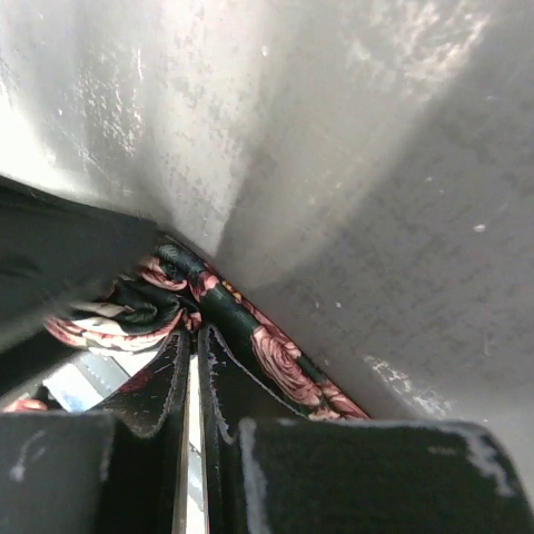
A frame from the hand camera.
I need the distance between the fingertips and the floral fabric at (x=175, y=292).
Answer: 20 mm
